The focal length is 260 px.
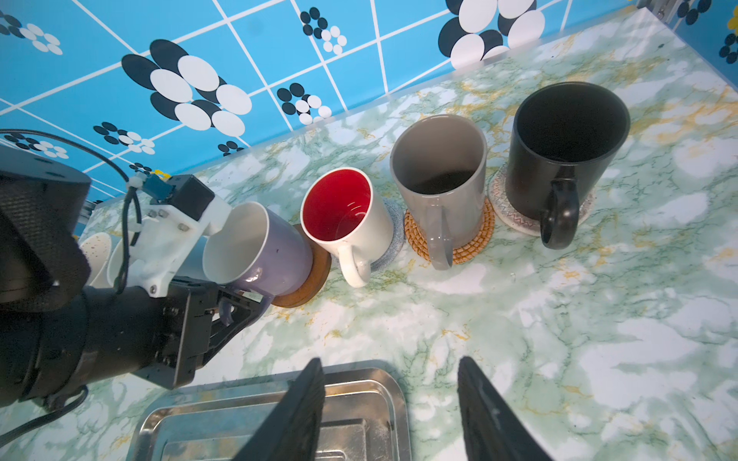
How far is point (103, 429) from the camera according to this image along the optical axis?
0.344 meters

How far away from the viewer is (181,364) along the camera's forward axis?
7.06 inches

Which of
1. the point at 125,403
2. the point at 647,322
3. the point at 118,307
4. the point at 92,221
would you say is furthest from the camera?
the point at 92,221

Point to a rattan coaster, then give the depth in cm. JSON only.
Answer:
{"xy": [478, 242], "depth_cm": 28.9}

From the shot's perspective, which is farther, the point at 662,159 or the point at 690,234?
the point at 662,159

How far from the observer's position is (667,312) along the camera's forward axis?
8.69 inches

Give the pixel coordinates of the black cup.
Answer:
(567,147)

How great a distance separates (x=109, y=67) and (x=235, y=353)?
0.455 m

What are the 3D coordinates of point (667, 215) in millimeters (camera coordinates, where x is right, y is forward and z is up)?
(269, 250, 7)

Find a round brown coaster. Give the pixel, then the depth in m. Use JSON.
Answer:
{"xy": [310, 282], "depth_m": 0.326}

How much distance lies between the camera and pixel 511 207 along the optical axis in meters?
0.293

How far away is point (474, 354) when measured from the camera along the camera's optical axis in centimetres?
25.1

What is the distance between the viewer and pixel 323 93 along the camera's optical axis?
0.465 metres

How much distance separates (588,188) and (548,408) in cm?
18.0

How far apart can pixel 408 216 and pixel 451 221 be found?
10.6 cm

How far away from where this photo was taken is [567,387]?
0.221m

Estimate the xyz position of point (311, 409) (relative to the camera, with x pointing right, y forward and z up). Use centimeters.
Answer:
(-2.4, 7.7, -5.2)

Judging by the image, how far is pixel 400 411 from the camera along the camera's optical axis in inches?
9.51

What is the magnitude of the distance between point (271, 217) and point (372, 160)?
17.6 centimetres

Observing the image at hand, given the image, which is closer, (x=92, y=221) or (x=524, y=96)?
(x=524, y=96)

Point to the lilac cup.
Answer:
(260, 247)

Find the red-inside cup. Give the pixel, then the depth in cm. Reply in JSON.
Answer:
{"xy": [343, 215], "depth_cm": 34.4}

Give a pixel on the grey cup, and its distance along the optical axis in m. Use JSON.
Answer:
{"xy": [439, 167], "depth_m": 0.272}
